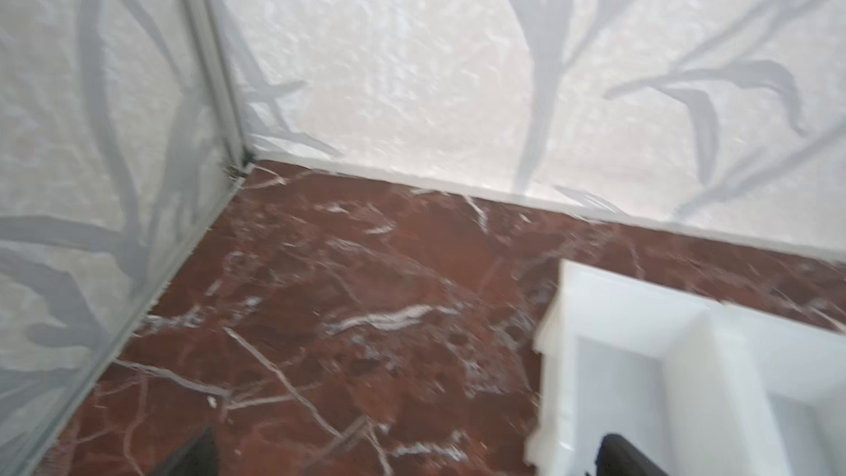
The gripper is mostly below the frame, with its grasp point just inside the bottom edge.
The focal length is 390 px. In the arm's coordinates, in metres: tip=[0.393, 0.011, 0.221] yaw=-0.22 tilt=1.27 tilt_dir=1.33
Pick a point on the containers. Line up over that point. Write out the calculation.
Containers: pixel (628, 334)
Where the gripper would land: below the image
Gap right in the image ~ 0.212 m
Gap up in the image ~ 0.157 m
Image right, in the arm's axes = (cos(yaw), sin(yaw)) = (cos(-0.22), sin(-0.22)) = (0.976, -0.218)
Image up, in the arm's axes = (-sin(yaw), cos(yaw)) = (0.218, 0.976)
Move = gap right * image right + gap up * image up = 0.212 * (0.976, -0.218) + 0.157 * (0.218, 0.976) = (0.241, 0.107) m
Target = tip + move = (0.393, 0.011) + (0.241, 0.107) = (0.634, 0.118) m
Length of the move = sqrt(0.241**2 + 0.107**2) = 0.264 m
Lined up before moving (within 0.02 m)? 0.264 >= 0.02, so no
